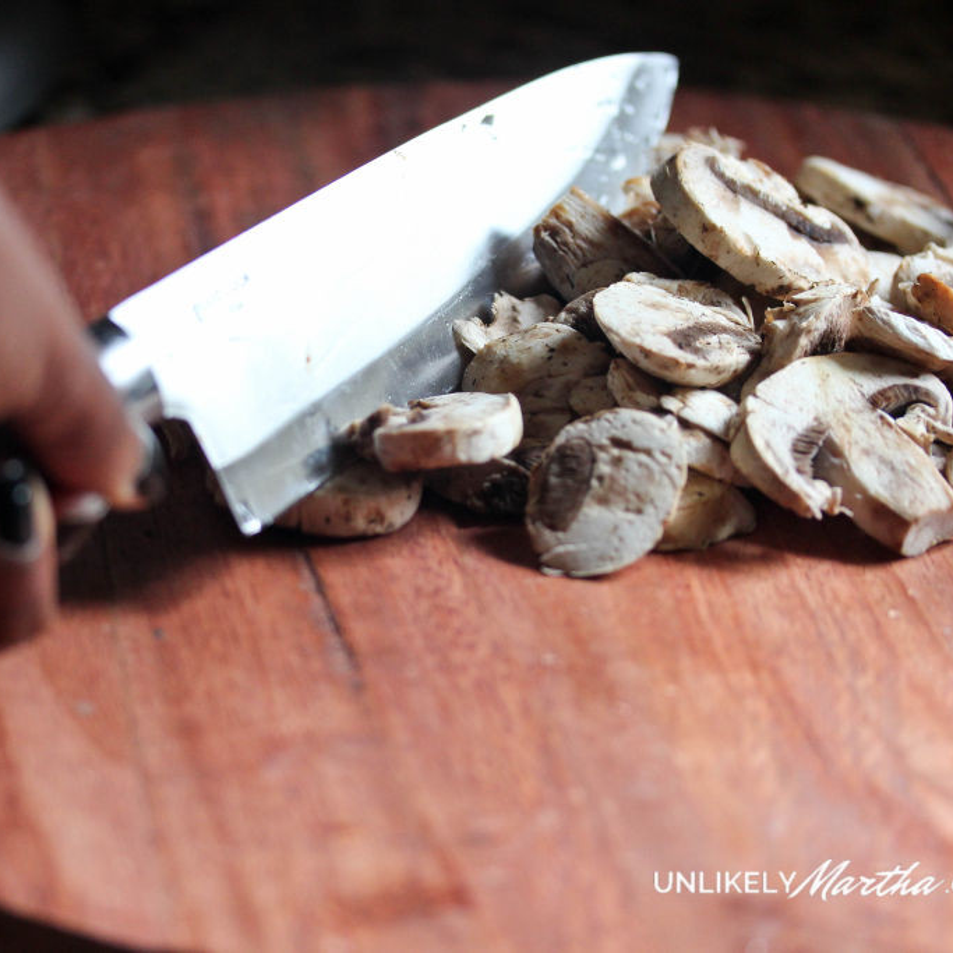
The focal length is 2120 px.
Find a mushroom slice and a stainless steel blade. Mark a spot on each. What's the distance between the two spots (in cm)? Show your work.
Mushroom slice: pixel (850, 448), depth: about 42.5 cm
Stainless steel blade: pixel (378, 276), depth: about 43.8 cm
Gap across the image: about 10.1 cm
Depth gap = 43.8 - 42.5 = 1.3 cm
Distance = sqrt(gap across the image^2 + depth gap^2) = sqrt(10.1^2 + 1.3^2) = 10.2 cm
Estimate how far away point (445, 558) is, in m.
0.416
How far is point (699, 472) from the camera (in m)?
0.425
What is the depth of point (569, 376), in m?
0.439
